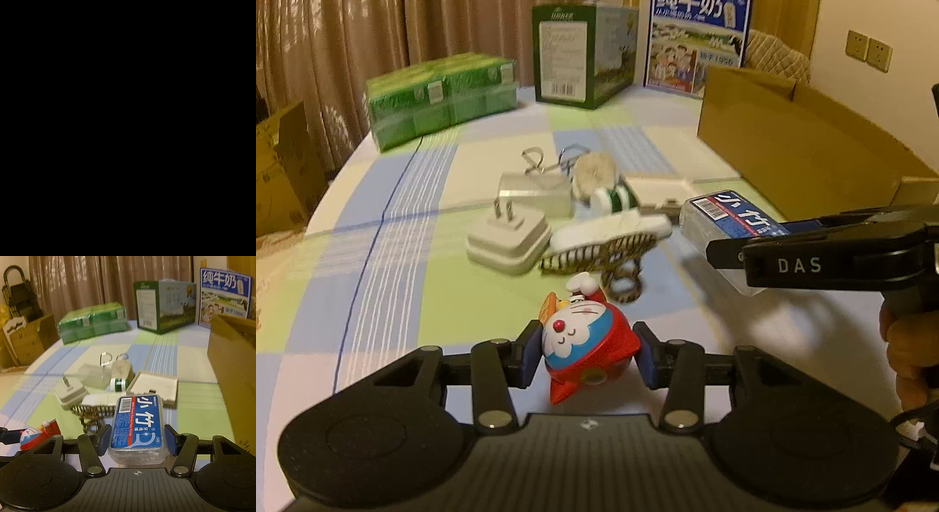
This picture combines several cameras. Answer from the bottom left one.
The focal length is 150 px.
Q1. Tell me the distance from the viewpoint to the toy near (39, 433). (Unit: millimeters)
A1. The depth is 151 millimeters.

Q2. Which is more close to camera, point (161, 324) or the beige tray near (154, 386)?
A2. Going with the beige tray near (154, 386).

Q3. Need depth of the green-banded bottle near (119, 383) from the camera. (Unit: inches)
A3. Looks like 11.0 inches.

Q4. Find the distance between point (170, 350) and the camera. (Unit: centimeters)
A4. The depth is 41.6 centimeters.

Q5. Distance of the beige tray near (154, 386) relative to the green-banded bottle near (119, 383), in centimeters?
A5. 6.7 centimeters or so.

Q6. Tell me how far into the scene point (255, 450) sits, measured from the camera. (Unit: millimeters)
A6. 110 millimeters.

